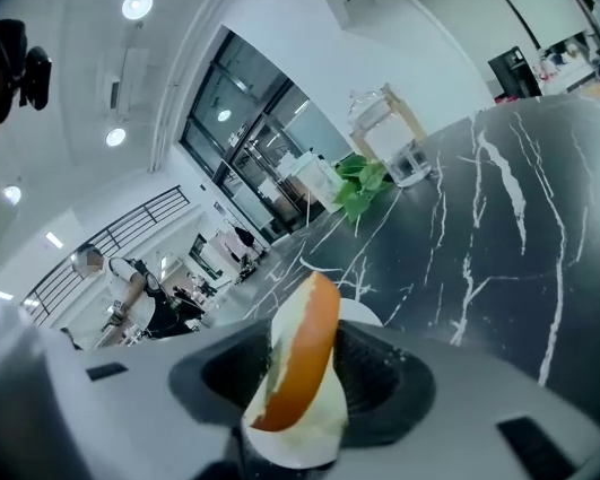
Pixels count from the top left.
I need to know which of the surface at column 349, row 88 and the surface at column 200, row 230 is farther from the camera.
the surface at column 200, row 230
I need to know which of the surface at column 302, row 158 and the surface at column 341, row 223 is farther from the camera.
the surface at column 302, row 158
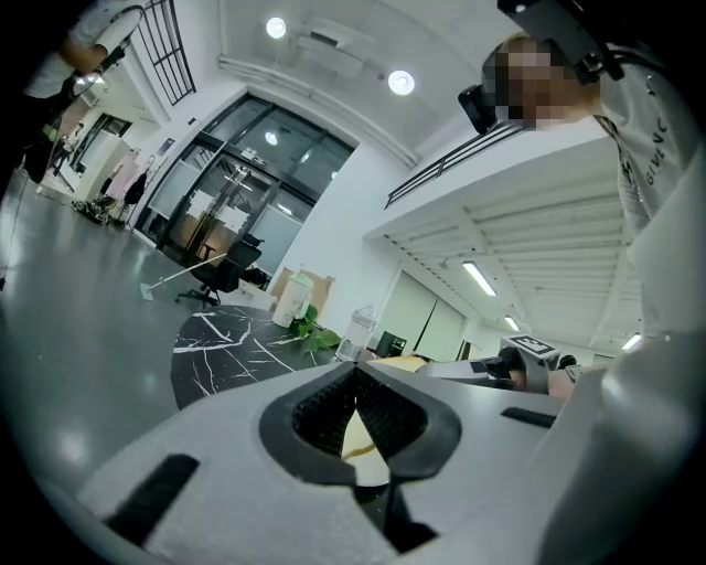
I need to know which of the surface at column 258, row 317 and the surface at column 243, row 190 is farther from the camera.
the surface at column 243, row 190
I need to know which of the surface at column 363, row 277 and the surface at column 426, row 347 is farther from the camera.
the surface at column 426, row 347
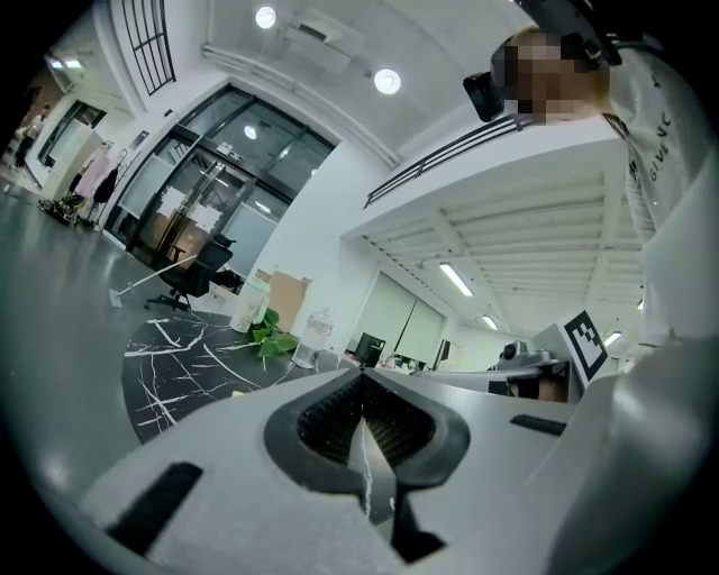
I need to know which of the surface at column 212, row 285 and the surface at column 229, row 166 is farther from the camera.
the surface at column 229, row 166
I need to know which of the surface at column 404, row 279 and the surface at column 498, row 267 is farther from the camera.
the surface at column 404, row 279
